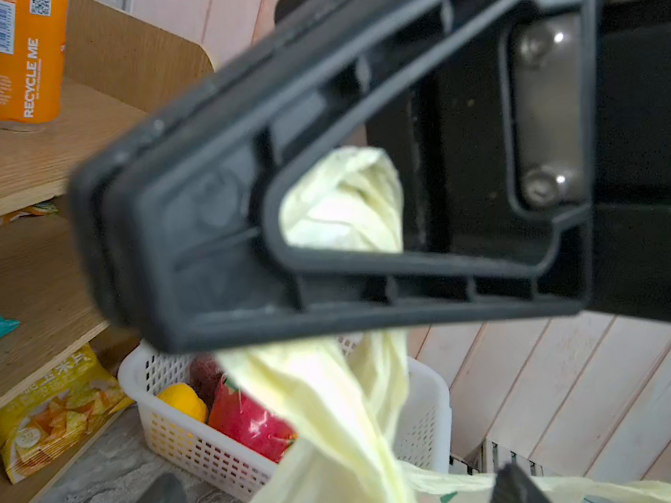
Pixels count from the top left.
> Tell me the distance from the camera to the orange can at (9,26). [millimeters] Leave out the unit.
304
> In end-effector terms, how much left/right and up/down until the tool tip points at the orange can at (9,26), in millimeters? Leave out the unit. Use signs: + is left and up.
(+208, +60)
